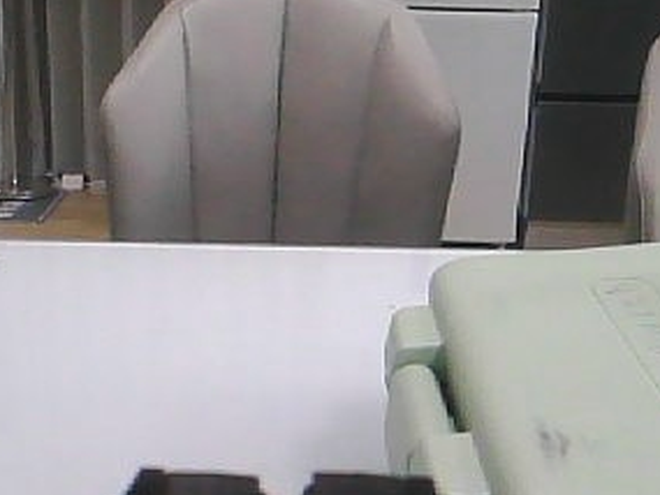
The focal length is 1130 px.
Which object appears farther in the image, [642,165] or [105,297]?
[642,165]

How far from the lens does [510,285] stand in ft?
1.724

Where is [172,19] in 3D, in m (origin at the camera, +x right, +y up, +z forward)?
(-0.223, 0.322, 1.616)

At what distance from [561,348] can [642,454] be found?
0.087 meters

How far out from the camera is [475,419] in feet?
1.400

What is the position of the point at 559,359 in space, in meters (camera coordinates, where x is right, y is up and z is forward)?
(0.090, -0.045, 0.451)

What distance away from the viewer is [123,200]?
156.6 centimetres

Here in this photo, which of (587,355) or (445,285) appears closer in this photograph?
(587,355)

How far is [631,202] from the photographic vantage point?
4.351ft

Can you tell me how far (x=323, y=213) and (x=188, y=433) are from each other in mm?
1064

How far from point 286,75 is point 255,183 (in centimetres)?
16.3

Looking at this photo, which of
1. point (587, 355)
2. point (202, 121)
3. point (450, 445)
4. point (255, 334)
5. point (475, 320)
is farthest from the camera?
point (202, 121)

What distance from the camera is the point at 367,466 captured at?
0.577 m

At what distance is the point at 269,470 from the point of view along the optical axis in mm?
570

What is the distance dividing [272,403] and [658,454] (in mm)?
303

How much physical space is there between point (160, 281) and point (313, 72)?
2.769ft

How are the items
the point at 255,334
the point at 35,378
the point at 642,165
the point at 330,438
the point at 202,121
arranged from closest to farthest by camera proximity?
the point at 330,438
the point at 35,378
the point at 255,334
the point at 642,165
the point at 202,121

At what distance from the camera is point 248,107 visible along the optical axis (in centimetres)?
164.0

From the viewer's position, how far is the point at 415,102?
1.555 meters

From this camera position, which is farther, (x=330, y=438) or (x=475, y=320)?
(x=330, y=438)

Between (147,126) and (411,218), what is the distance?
1.265ft

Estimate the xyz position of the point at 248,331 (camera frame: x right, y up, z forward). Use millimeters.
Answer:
(-54, -57, 755)

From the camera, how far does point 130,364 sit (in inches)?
27.27
